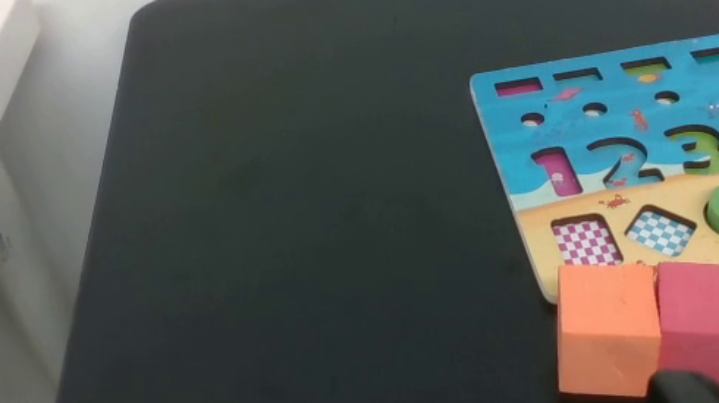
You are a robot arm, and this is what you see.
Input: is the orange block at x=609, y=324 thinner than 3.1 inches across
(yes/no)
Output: yes
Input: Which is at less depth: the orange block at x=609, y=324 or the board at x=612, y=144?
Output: the orange block
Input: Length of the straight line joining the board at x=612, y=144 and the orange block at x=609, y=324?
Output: around 14.4 centimeters
